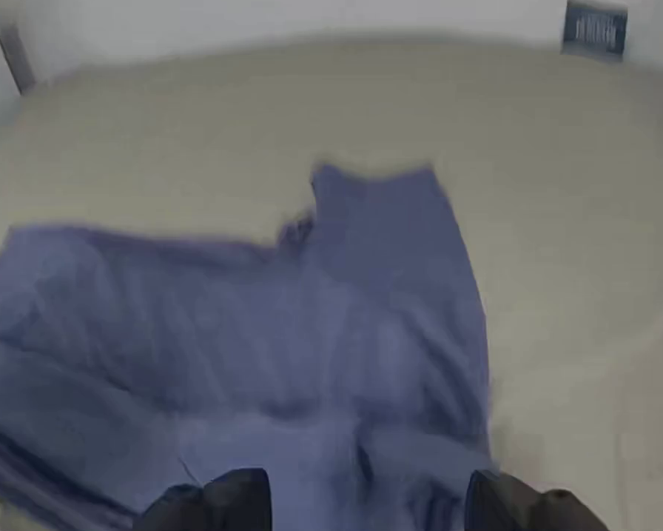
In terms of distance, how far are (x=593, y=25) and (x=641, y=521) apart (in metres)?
1.164

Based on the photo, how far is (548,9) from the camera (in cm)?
87.8

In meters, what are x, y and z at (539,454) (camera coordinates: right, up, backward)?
(0.146, -0.133, -0.252)

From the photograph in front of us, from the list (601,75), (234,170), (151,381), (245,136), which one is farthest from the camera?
(601,75)

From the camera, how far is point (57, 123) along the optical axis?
0.839 metres

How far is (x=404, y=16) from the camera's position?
99.1 cm

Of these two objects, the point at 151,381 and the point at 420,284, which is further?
the point at 420,284

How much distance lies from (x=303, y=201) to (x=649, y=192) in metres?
0.429

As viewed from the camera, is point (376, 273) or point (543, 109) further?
point (543, 109)

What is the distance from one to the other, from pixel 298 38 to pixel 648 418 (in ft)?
3.872

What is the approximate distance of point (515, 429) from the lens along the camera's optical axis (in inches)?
10.55

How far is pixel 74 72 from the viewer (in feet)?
4.082

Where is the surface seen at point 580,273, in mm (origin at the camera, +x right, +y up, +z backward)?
(236, -5, -355)

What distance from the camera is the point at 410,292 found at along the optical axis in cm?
34.1

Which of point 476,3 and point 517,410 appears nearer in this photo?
point 517,410

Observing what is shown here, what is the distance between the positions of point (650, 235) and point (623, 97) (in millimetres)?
433

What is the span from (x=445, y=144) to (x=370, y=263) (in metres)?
0.260

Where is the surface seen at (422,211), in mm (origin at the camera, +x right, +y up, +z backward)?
(93, 57, -426)

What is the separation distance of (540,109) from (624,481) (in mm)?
573

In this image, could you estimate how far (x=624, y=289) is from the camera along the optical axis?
1.098ft

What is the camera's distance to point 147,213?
19.51 inches

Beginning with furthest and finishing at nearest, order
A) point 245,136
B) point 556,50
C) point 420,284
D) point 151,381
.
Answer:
point 556,50, point 245,136, point 420,284, point 151,381

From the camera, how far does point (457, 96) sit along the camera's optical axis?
650 mm
